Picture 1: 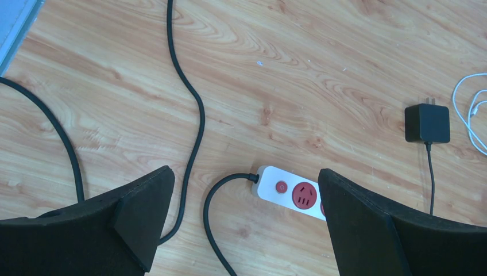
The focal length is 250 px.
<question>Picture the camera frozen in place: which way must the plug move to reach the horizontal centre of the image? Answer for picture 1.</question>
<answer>Left.</answer>
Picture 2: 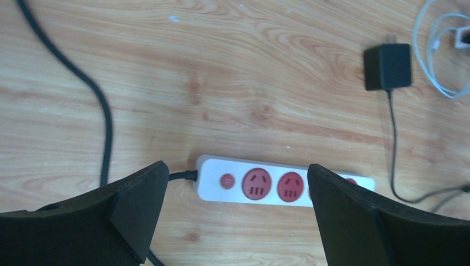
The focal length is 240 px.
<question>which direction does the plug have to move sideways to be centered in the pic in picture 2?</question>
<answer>Left.</answer>
